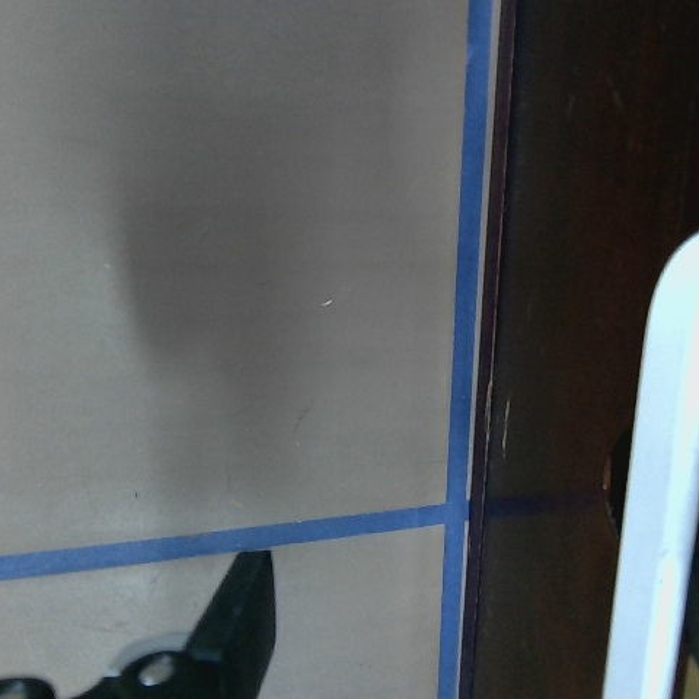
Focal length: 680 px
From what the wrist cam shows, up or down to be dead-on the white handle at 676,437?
Move the hand up.
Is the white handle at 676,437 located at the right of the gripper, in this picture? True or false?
true
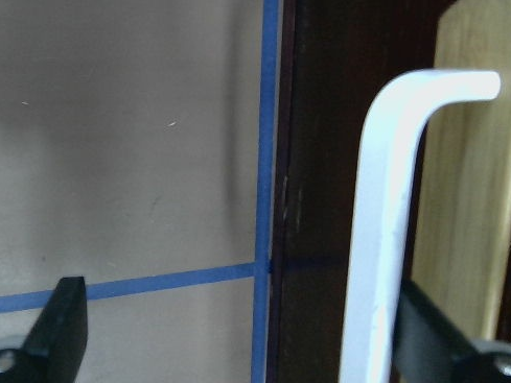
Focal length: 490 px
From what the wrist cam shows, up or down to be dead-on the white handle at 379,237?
Move the hand up.
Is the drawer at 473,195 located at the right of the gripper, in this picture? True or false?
true
